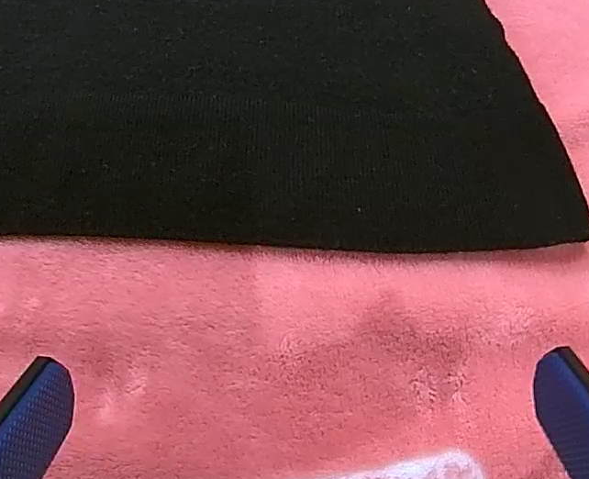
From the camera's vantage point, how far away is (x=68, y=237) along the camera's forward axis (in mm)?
182

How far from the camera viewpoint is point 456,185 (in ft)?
0.649

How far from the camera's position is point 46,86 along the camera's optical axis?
0.655 ft

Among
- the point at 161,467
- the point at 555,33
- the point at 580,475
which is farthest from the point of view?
the point at 555,33

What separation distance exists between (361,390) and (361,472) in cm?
2.7

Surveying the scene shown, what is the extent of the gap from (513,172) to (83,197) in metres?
0.156

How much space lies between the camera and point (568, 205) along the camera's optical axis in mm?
198

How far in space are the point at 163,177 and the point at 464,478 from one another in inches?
5.62

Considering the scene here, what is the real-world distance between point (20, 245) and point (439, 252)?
0.145m

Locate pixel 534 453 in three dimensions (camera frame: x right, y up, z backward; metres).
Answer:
(0.080, -0.074, -0.170)

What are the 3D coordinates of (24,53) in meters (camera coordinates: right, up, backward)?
(-0.113, 0.075, -0.206)

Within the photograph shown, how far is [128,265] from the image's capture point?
18.0cm

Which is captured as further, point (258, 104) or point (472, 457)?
point (258, 104)

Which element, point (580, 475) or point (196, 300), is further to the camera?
point (196, 300)

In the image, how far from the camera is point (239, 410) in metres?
0.170

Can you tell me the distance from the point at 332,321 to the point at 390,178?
55mm

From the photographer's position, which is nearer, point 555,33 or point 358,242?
point 358,242

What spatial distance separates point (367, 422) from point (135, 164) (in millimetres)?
116

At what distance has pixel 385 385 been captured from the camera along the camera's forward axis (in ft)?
0.578

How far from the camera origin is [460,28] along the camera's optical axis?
8.92 inches

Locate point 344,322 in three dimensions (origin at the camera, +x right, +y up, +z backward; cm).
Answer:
(1.6, -2.7, -18.1)

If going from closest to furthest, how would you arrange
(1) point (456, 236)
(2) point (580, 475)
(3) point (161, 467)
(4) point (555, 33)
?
(2) point (580, 475)
(3) point (161, 467)
(1) point (456, 236)
(4) point (555, 33)

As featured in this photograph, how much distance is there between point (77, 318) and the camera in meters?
0.173
